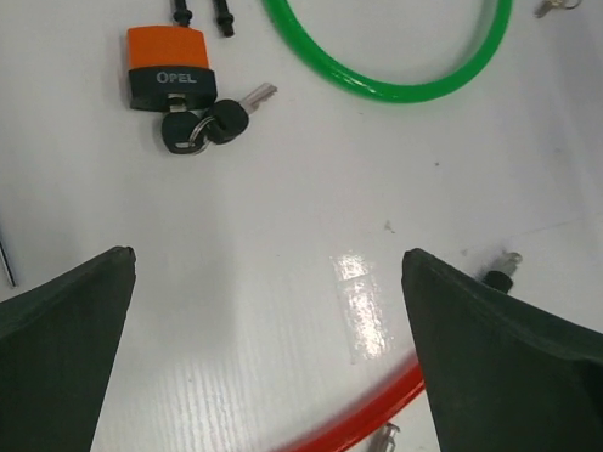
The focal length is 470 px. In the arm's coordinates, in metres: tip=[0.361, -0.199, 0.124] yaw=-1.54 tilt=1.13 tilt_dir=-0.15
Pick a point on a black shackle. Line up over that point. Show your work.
Black shackle: at (224, 20)
Going straight down, the gripper lands at: (194, 278)
Gap right in the image ~ 0.011 m
Gap up in the image ~ 0.151 m
Image right, in the arm's axes = (cos(yaw), sin(yaw)) = (cos(-1.54), sin(-1.54)) = (0.031, -1.000)
Image up, in the arm's axes = (-sin(yaw), cos(yaw)) = (1.000, 0.031)
Move = gap right * image right + gap up * image up = 0.011 * (0.031, -1.000) + 0.151 * (1.000, 0.031) = (0.151, -0.006) m
Target = tip + move = (0.361, -0.199) + (0.151, -0.006) = (0.512, -0.205) m
Length of the move = sqrt(0.151**2 + (-0.006)**2) = 0.151 m
Lined up before moving (within 0.02 m)? 0.151 >= 0.02, so no
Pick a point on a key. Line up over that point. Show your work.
Key: at (230, 114)
Going straight down, the gripper lands at: (194, 278)
Gap right in the image ~ 0.014 m
Gap up in the image ~ 0.090 m
Image right, in the arm's axes = (cos(yaw), sin(yaw)) = (cos(-1.54), sin(-1.54)) = (0.031, -1.000)
Image up, in the arm's axes = (-sin(yaw), cos(yaw)) = (1.000, 0.031)
Move = gap right * image right + gap up * image up = 0.014 * (0.031, -1.000) + 0.090 * (1.000, 0.031) = (0.090, -0.011) m
Target = tip + move = (0.361, -0.199) + (0.090, -0.011) = (0.451, -0.210) m
Length of the move = sqrt(0.090**2 + (-0.011)**2) = 0.091 m
Lined up before moving (within 0.02 m)? 0.091 >= 0.02, so no
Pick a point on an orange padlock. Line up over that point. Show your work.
Orange padlock: at (170, 74)
Going straight down, the gripper lands at: (194, 278)
Gap right in the image ~ -0.021 m
Gap up in the image ~ 0.102 m
Image right, in the arm's axes = (cos(yaw), sin(yaw)) = (cos(-1.54), sin(-1.54)) = (0.031, -1.000)
Image up, in the arm's axes = (-sin(yaw), cos(yaw)) = (1.000, 0.031)
Move = gap right * image right + gap up * image up = -0.021 * (0.031, -1.000) + 0.102 * (1.000, 0.031) = (0.101, 0.024) m
Target = tip + move = (0.361, -0.199) + (0.101, 0.024) = (0.462, -0.175) m
Length of the move = sqrt(0.101**2 + 0.024**2) = 0.104 m
Lined up before moving (within 0.02 m)? 0.104 >= 0.02, so no
